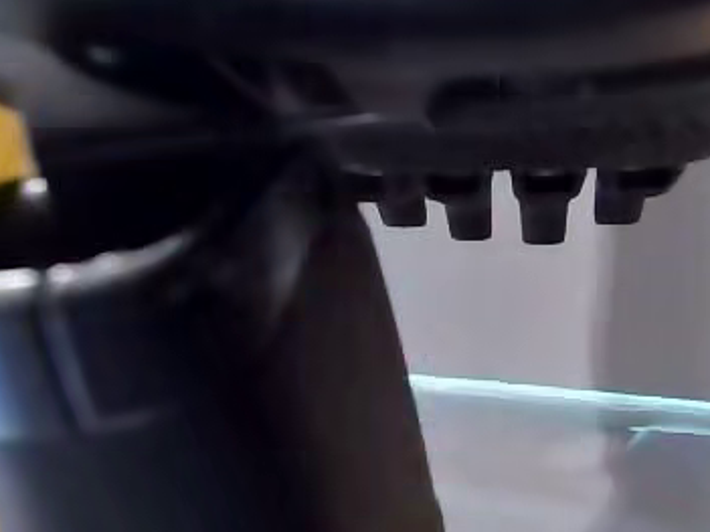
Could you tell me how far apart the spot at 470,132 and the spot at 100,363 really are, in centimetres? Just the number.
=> 4.0
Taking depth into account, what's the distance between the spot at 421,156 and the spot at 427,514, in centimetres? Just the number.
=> 4.8
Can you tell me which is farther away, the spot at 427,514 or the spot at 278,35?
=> spot at 427,514
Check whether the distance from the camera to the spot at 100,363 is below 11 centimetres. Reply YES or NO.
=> YES
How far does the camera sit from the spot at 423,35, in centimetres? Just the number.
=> 5.4
